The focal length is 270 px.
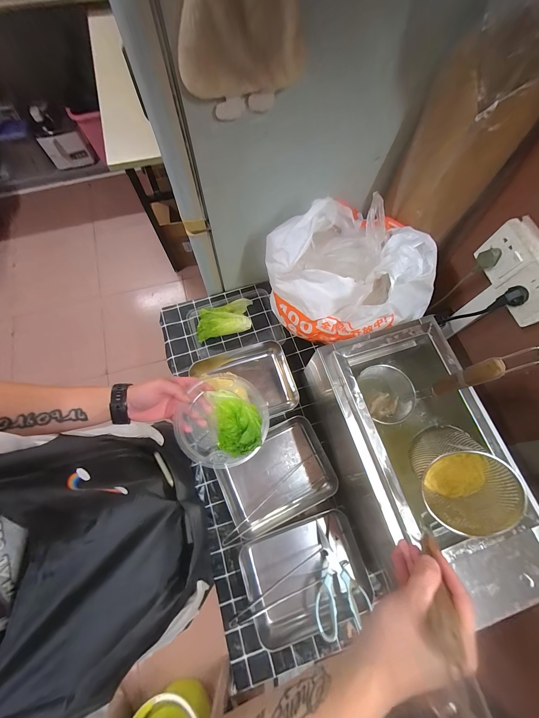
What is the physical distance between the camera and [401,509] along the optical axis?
42.3 cm

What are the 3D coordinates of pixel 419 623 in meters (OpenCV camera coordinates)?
(0.138, 0.243, 0.248)

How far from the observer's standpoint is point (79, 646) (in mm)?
219

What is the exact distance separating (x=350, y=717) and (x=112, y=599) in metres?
0.237

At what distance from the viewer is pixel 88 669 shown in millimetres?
222

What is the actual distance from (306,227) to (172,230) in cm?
112.6

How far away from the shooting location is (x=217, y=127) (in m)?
0.427

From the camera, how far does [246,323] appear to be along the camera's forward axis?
0.752 m

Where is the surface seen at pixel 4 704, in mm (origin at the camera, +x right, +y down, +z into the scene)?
(-161, 210, 164)

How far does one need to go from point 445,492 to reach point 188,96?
71.7cm

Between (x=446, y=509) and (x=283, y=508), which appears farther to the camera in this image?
(x=283, y=508)

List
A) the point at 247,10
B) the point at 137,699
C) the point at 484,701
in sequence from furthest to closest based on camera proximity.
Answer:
the point at 137,699 → the point at 484,701 → the point at 247,10

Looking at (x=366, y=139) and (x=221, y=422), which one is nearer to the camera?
(x=221, y=422)

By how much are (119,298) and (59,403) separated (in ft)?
4.829

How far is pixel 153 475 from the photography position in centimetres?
42.6

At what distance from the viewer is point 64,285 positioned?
5.488ft

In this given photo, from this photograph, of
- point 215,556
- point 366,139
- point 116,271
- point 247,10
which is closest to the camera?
point 247,10

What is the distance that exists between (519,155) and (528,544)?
2.158 feet

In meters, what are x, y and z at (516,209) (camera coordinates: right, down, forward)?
(0.473, -0.286, 0.516)

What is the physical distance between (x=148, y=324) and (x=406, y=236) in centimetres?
162.0

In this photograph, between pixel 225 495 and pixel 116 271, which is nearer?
pixel 225 495

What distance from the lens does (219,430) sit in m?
0.472

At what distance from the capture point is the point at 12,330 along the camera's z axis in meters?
1.574
